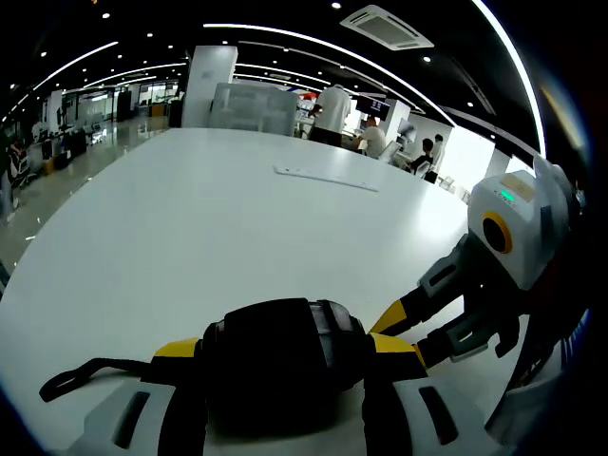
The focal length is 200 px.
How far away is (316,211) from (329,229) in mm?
46

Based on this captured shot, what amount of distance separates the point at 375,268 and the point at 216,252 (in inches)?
7.46

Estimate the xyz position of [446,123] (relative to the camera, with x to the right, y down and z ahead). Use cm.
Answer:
(465.6, -357.2, 408.7)

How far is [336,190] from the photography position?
1.331 feet

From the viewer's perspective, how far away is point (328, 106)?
2036mm

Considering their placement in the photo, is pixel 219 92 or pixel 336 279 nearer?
pixel 336 279

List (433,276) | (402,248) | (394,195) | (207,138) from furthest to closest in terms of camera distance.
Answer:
(207,138)
(394,195)
(402,248)
(433,276)

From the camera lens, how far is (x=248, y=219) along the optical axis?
0.256m

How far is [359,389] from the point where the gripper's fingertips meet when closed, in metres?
0.074

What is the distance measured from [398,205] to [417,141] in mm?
6557

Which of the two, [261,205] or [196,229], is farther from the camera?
[261,205]

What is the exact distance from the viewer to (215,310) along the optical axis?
150mm

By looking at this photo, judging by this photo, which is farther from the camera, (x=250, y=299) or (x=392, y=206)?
(x=392, y=206)

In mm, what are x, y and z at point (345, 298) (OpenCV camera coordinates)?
(50, 59, 191)

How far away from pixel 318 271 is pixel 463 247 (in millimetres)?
151

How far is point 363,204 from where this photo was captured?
1.259 ft

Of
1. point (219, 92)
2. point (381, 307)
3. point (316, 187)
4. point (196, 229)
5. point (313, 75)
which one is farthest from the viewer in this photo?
point (313, 75)

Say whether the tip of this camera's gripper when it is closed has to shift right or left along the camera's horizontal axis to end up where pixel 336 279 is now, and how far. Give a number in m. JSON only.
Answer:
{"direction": "right", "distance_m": 0.041}

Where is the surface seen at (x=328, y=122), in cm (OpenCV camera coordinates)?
(40.5, -143.2, 212.1)

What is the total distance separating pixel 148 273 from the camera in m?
0.156

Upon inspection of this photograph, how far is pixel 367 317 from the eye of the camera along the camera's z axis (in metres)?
0.177

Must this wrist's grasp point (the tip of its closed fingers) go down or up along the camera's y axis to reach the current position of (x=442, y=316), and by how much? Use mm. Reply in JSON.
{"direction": "down", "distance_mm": 39}

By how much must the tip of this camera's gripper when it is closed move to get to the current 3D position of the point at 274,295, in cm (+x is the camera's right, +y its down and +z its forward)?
(-2.2, -0.8, 6.1)

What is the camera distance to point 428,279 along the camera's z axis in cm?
14.5

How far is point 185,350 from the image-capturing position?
2.96 inches

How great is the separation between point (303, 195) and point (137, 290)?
0.965 ft

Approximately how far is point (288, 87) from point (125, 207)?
6762 millimetres
